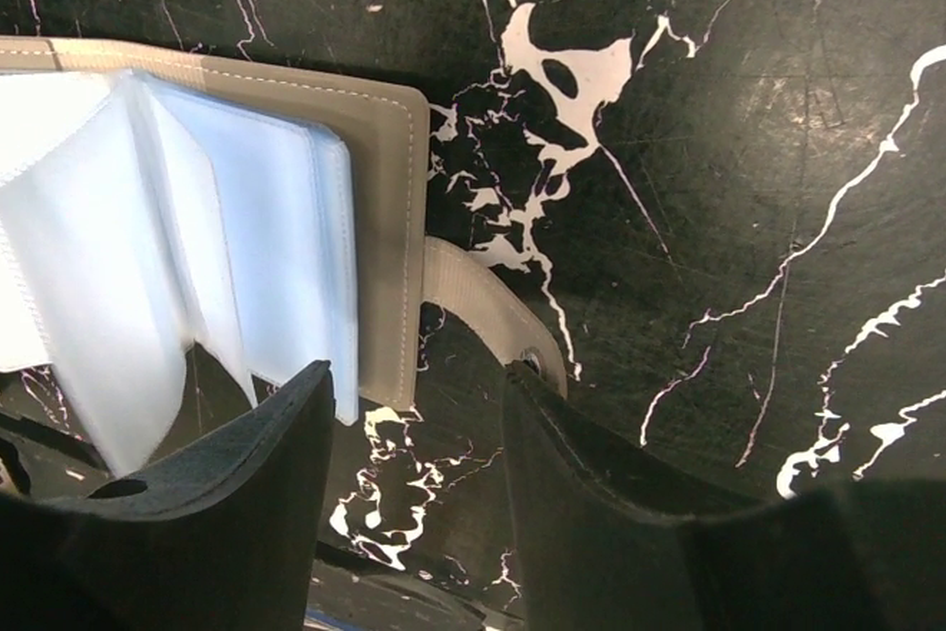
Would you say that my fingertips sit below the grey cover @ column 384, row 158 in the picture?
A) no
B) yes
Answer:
B
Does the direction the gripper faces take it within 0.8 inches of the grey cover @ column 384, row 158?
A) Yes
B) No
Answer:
B
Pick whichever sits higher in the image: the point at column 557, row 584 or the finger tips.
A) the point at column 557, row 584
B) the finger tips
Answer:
B
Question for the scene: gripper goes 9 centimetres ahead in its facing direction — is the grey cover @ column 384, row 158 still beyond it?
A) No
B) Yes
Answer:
A
